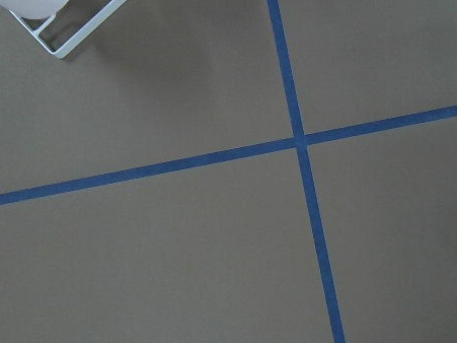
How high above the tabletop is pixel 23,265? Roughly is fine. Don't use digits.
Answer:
zero inches
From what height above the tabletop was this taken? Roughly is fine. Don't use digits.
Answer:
seventeen inches
